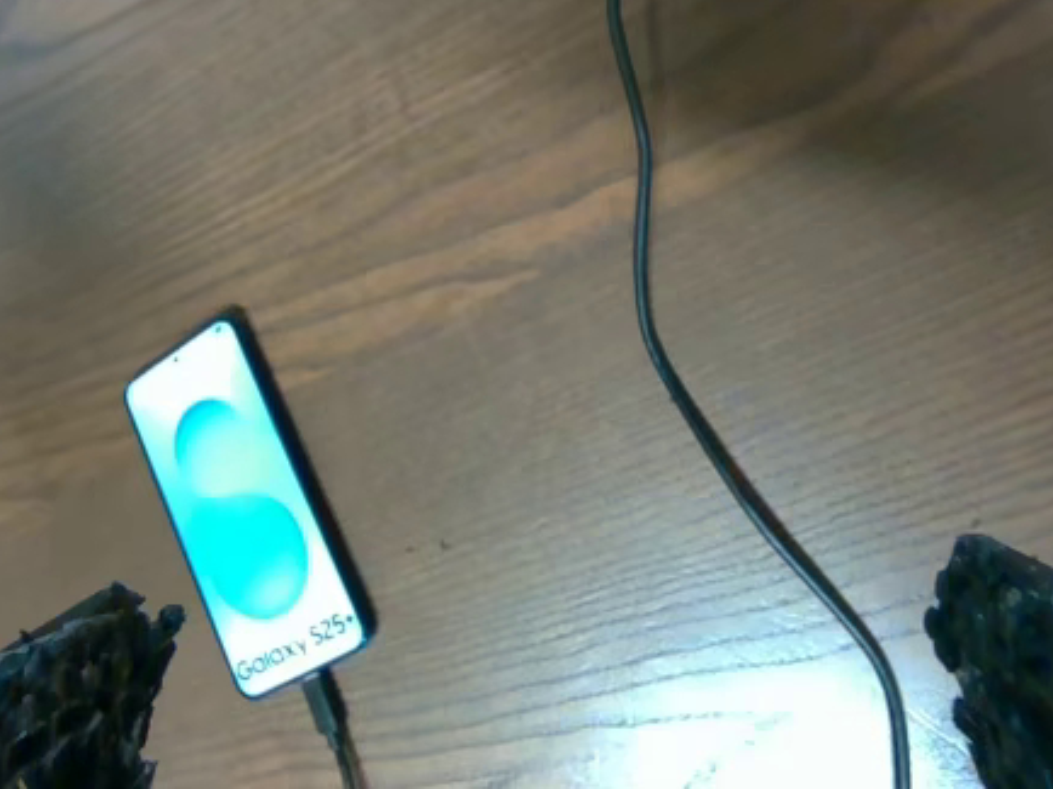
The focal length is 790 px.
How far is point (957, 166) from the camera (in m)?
0.265
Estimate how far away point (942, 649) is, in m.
0.083
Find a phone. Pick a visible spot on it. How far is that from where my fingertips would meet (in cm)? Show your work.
Where the fingertips would meet: at (512, 637), depth ≈ 9.5 cm
Phone: at (275, 579), depth ≈ 33.9 cm
Ahead = object depth - fingertip depth = 33.9 - 9.5 = 24.4 cm
Right of the fingertips ≈ -10.3 cm
Down from the fingertips ≈ 6.5 cm
Total distance = √(ahead² + right² + down²) = √(24.4² + (-10.3)² + 6.5²) = 27.3 cm
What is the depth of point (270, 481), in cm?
34.2
